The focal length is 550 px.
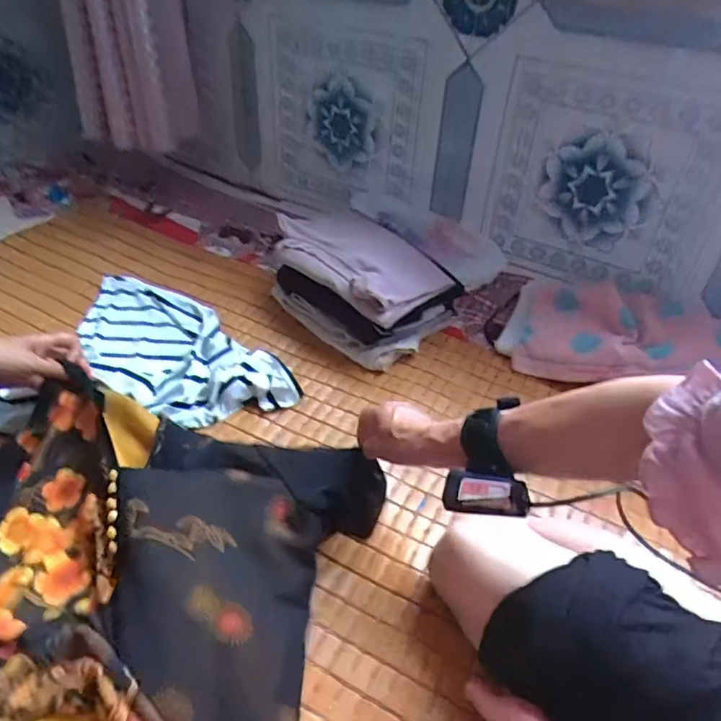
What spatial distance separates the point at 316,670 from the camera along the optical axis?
1.748 feet

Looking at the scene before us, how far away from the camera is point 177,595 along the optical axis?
1.708 feet

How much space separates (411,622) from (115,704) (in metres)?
0.278

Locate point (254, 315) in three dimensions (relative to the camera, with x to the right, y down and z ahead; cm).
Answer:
(-18.9, -8.0, 98.5)

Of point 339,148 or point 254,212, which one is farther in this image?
point 254,212

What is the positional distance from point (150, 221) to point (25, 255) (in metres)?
0.261

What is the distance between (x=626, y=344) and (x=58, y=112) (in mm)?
1302

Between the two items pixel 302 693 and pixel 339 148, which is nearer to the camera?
pixel 302 693

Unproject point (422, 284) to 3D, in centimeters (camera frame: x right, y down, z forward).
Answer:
(10.3, -12.5, 91.3)

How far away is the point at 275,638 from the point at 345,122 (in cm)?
92.8

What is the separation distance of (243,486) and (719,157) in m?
0.785

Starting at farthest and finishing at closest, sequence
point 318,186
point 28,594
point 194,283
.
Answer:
point 318,186, point 194,283, point 28,594

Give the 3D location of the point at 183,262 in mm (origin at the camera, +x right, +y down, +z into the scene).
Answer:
(-354, -196, 1110)

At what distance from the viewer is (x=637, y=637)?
1.434ft

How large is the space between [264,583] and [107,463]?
0.778 ft

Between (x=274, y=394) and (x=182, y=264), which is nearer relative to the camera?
(x=274, y=394)

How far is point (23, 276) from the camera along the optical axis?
1.054 metres

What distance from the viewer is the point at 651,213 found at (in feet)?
2.903

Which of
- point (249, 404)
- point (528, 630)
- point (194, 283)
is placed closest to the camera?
point (528, 630)

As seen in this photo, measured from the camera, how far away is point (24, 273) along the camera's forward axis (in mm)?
1062

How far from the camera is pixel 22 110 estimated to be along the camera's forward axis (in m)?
1.282

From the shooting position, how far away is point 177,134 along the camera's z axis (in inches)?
49.11

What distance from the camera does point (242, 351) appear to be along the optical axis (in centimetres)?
87.0
